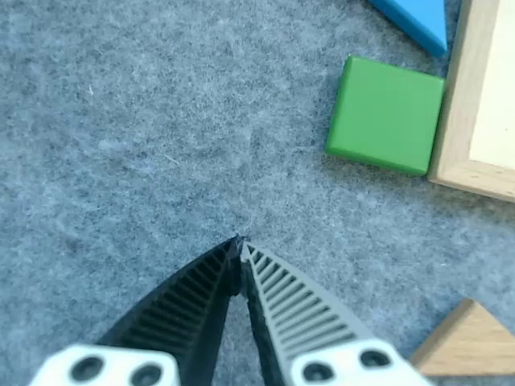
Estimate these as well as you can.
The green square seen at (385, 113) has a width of 3.6 centimetres.
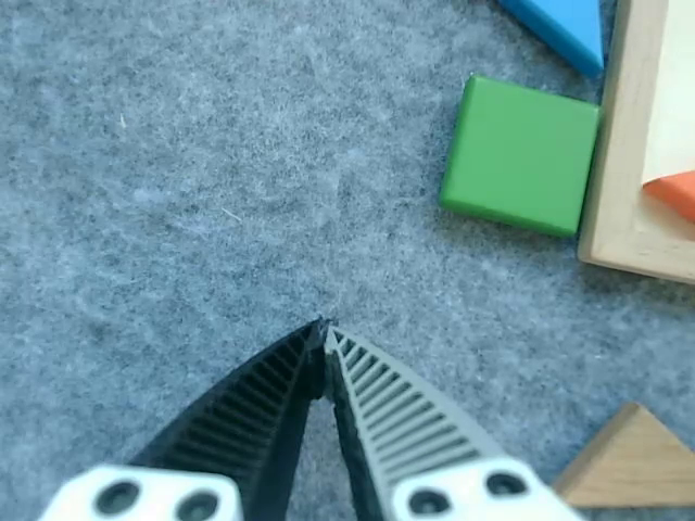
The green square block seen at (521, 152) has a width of 3.6 centimetres.
